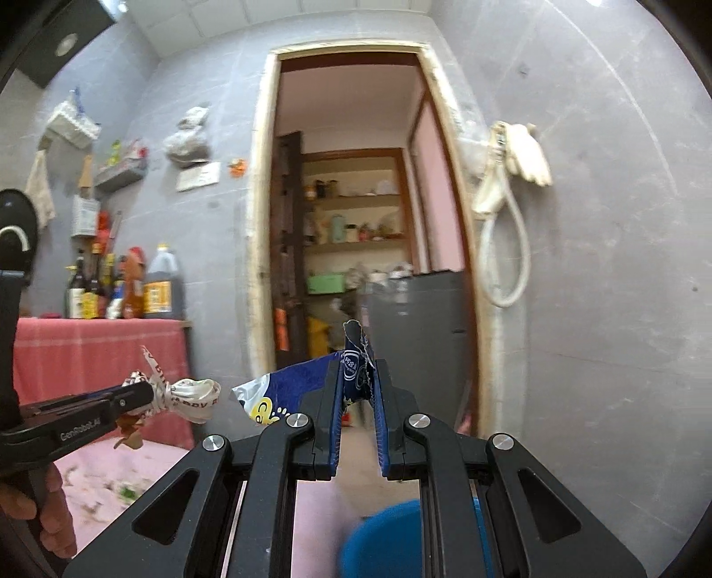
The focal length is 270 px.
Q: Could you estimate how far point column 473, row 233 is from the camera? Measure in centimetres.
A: 81.6 centimetres
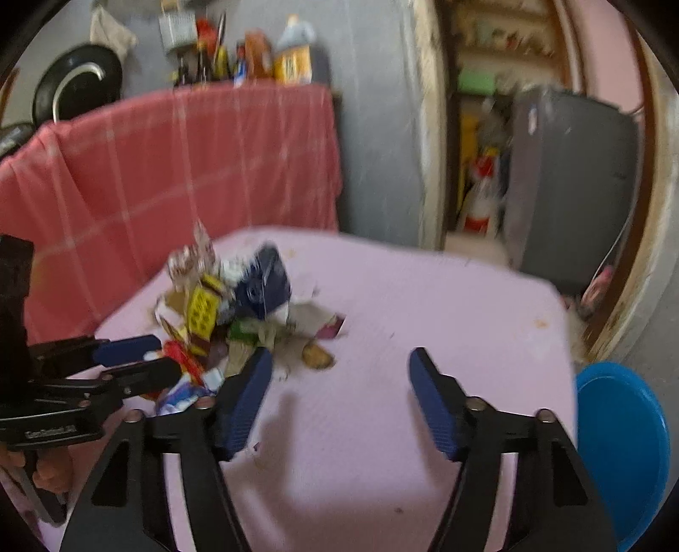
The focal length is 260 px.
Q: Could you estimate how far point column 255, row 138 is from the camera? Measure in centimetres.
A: 37.6 centimetres
